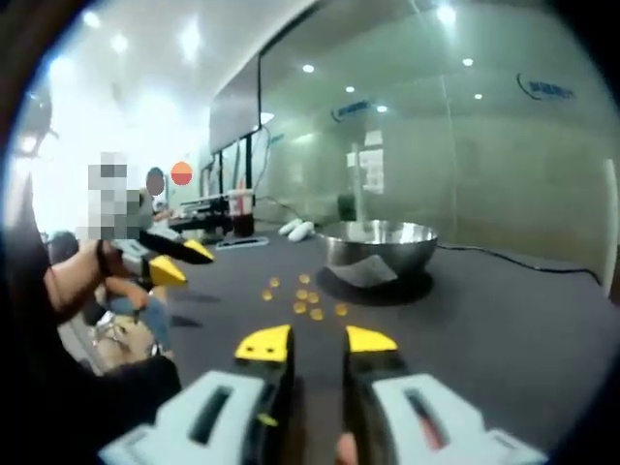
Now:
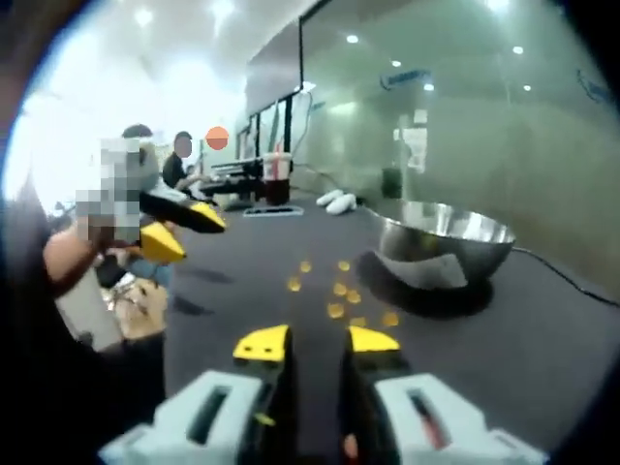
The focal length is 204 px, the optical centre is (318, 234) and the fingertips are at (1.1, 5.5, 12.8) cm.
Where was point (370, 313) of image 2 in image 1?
[326, 307]
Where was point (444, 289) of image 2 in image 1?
[378, 284]
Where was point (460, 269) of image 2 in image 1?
[386, 266]
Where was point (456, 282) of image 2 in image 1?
[386, 277]
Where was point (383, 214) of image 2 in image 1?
[327, 235]
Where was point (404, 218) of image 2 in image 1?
[347, 235]
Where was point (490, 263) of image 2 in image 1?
[417, 258]
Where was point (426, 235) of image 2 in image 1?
[362, 245]
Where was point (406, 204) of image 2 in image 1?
[347, 225]
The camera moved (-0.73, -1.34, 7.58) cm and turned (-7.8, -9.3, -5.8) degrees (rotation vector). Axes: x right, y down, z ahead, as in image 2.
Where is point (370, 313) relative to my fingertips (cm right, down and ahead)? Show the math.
Same point in image 1: (326, 307)
Lens distortion: small
Without the rotation = (326, 307) rotated by (7.8, 9.3, 5.8) degrees = (353, 280)
Parallax in y = 280 - 313 = -33 px
Pixels from centre = 280 - 234 = 46 px
Depth = (focal length × move down - pixels from centre × move ahead) / parallax = (204 × (-1.34) - 46 × 7.58) / (-33) = (-273.36 - 348.68) / (-33) = -622.04 / (-33) = 18.8 cm
Right of the camera ≈ 5.2 cm
Down from the camera ≈ 7.8 cm
Offset = (right, down, depth) - fingertips = (5.2, 7.8, 18.8) - (1.1, 5.5, 12.8) = (4.1, 2.3, 6.0) cm
Between the fingers? no
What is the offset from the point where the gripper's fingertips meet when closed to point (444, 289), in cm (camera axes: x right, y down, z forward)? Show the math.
Same point in image 1: (378, 284)
Lens distortion: too large to triangulate
Depth ≈ 17.3 cm
Right of the camera ≈ 12.7 cm
Down from the camera ≈ 5.5 cm
Offset = (right, down, depth) - fingertips = (12.7, 5.5, 17.3) - (1.1, 5.5, 12.8) = (11.6, 0.0, 4.5) cm
Between the fingers? no
